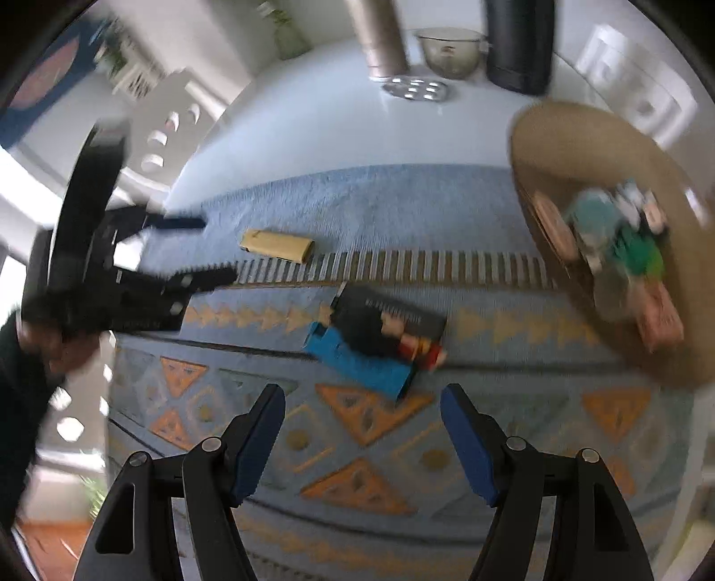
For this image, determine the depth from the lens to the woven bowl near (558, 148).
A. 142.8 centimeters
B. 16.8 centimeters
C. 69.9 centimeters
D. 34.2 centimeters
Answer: B
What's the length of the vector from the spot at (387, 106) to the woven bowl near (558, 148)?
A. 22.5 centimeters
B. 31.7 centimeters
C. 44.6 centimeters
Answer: A
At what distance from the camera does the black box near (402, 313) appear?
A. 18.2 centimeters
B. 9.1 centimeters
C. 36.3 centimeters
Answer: A
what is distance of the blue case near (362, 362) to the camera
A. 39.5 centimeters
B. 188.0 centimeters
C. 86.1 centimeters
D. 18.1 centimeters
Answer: D
